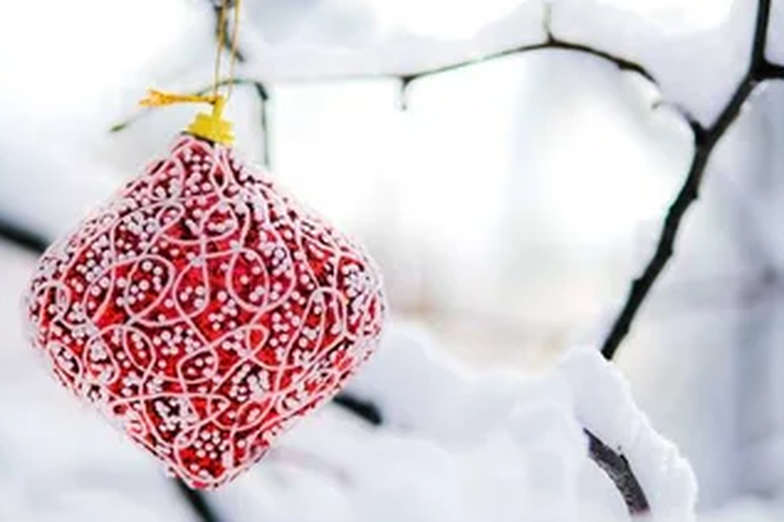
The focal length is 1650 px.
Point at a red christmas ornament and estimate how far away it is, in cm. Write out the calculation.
Location: (204, 310)
Edge pixels: (25, 300), (382, 320)
Size in the image = √((382 - 25)² + (320 - 300)²) = 358 px
True size ≈ 8.0 cm
Depth = focal length × true size / size in the image = 1650 × 8.0 / 358 = 36.9 cm
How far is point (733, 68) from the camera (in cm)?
39.4
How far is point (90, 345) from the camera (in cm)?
37.3
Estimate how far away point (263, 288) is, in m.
0.37
